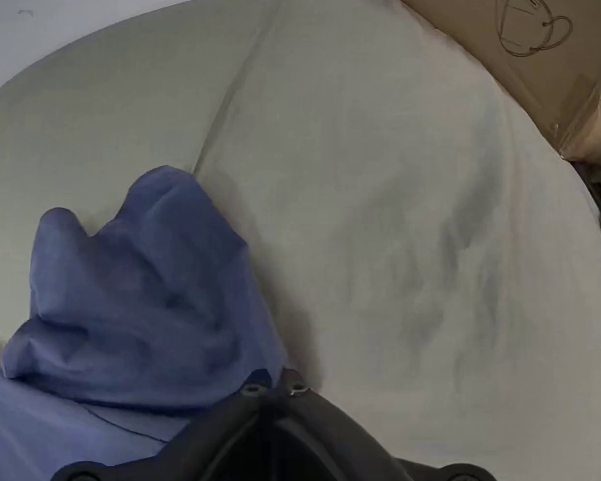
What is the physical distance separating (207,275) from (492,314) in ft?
0.554

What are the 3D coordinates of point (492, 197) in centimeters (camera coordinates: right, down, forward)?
(14.6, -3.4, 17.8)

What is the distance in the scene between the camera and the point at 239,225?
15.7 centimetres

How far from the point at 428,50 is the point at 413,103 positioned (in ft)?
0.550

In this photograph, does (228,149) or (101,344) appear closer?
(101,344)

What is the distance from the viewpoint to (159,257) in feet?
0.451

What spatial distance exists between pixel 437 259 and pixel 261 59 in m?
0.262

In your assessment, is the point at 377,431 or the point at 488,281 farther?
the point at 488,281

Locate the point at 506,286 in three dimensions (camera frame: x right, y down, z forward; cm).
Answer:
(13.3, 2.7, 14.5)

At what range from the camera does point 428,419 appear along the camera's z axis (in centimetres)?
11.1

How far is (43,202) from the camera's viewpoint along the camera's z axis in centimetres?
16.8

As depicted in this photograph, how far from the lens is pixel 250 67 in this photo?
0.249 meters

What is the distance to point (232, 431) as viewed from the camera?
6.5 centimetres

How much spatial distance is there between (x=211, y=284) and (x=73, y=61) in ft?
1.842

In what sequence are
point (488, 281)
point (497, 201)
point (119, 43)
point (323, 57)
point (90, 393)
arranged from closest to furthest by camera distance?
point (90, 393), point (488, 281), point (497, 201), point (323, 57), point (119, 43)

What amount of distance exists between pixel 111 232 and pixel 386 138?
201mm

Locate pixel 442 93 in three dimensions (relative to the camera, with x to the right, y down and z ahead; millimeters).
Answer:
(150, -153, 241)

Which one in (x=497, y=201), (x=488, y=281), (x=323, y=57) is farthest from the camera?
(x=323, y=57)

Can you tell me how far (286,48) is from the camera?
272mm

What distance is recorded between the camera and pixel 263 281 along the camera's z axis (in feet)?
0.466

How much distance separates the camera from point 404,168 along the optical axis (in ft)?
0.605

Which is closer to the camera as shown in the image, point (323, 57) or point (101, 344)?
point (101, 344)

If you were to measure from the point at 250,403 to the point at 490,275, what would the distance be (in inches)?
6.16
